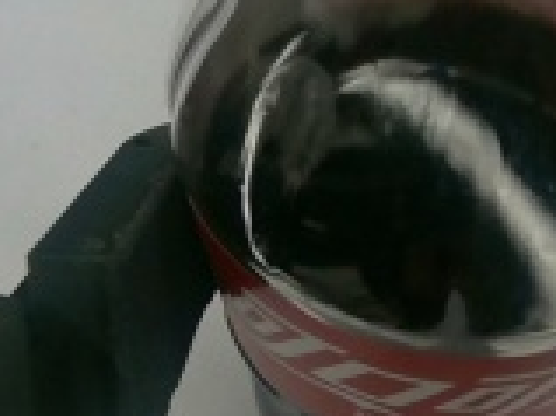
depth of point column 264, row 183:
7.4 centimetres
camera range to point column 512, row 319:
6.8 centimetres
camera range to point column 477, row 106:
6.6 centimetres
